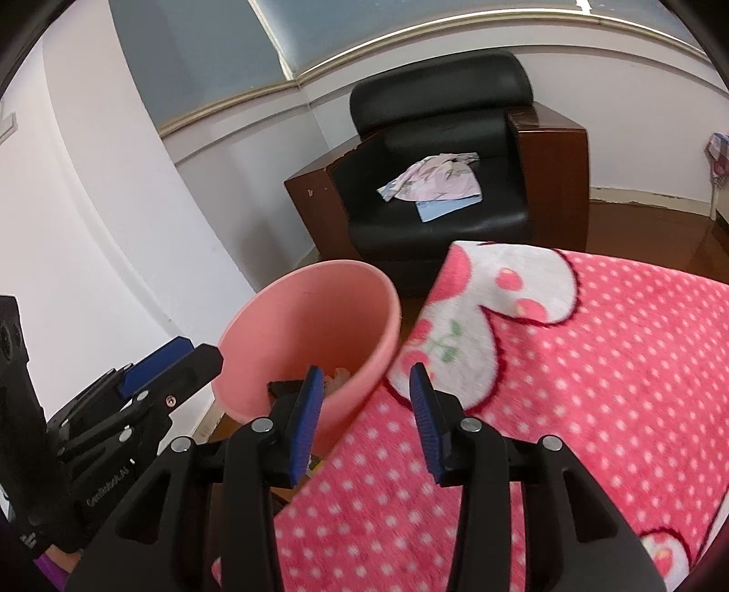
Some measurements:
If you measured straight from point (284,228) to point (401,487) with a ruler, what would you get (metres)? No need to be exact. Estimated: 1.31 m.
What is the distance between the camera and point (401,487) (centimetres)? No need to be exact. 16 cm, roughly.
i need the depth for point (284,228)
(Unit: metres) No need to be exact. Close to 1.30 m.
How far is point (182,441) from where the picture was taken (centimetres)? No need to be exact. That's 6 cm.
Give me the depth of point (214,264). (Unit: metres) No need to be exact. 0.80 m.
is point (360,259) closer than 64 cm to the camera No.
